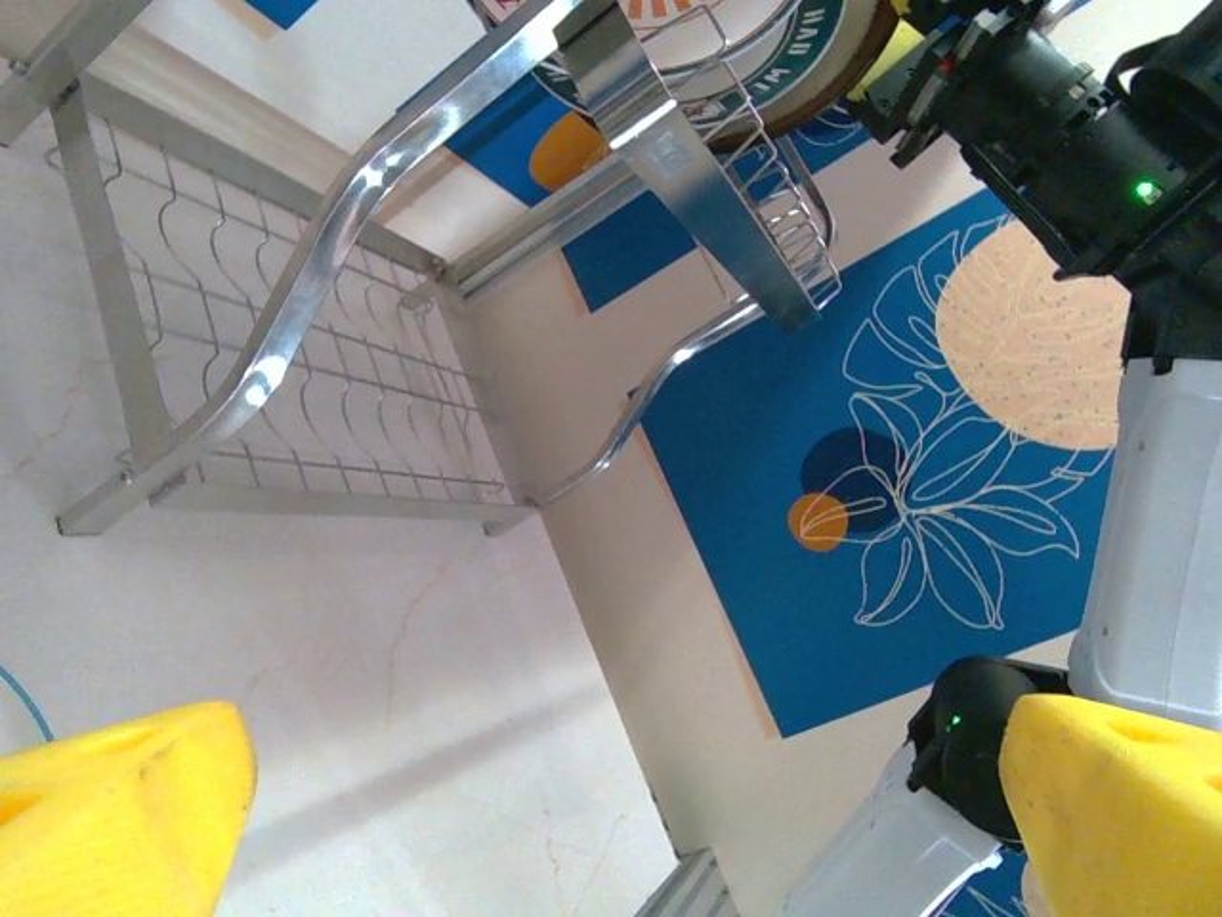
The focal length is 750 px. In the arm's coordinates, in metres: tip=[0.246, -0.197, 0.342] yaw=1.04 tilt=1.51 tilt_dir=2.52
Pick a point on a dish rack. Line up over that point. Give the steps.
Dish rack: at (296, 308)
Spot straight below the gripper: left of the picture
Offset right in the picture ≈ -0.050 m (measured in the arm's xy plane; from this camera angle, the point appears right of the landing spot)
Offset up in the picture ≈ 0.255 m
Picture right, in the arm's axes = (cos(yaw), sin(yaw)) = (cos(1.04), sin(1.04)) = (0.506, 0.862)
Picture up, in the arm's axes = (-sin(yaw), cos(yaw)) = (-0.862, 0.506)
Move = offset right × picture right + offset up × picture up = -0.050 × (0.506, 0.862) + 0.255 × (-0.862, 0.506) = (-0.245, 0.086) m
New position = tip + move = (0.246, -0.197) + (-0.245, 0.086) = (0.001, -0.111) m
Distance to move = √((-0.245)² + 0.086²) = 0.260 m
Lined up already (within 0.02 m)? 0.260 ≥ 0.02, so no
